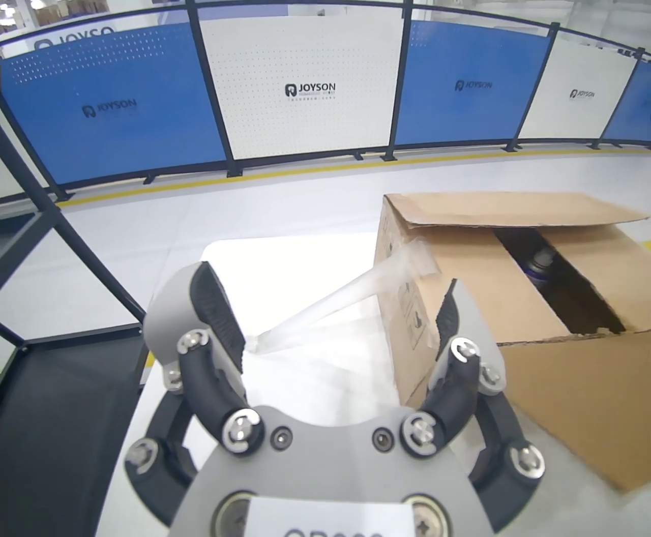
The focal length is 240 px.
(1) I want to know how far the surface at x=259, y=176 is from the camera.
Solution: Roughly 2.114m from the viewpoint.
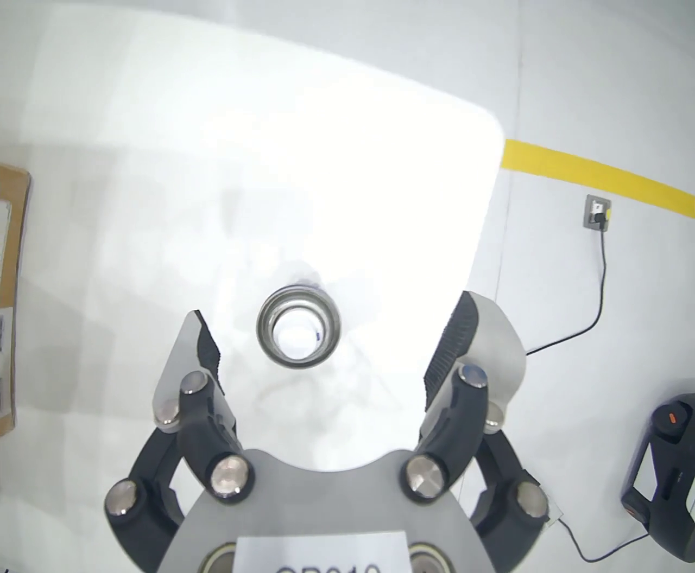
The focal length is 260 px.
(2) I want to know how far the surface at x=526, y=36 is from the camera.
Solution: Roughly 0.793m from the viewpoint.
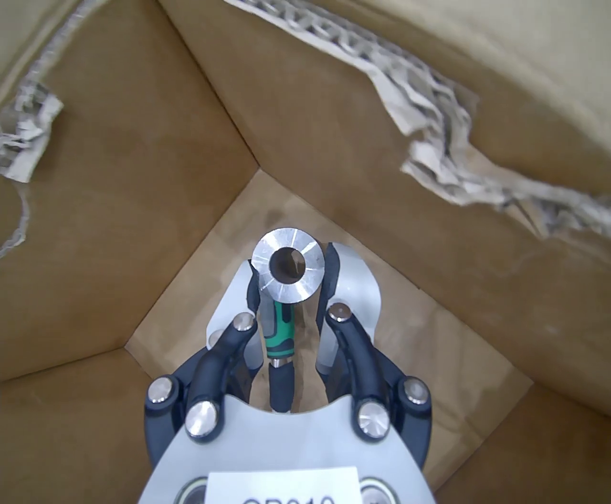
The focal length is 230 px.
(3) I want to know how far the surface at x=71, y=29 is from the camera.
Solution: Roughly 0.069m from the viewpoint.
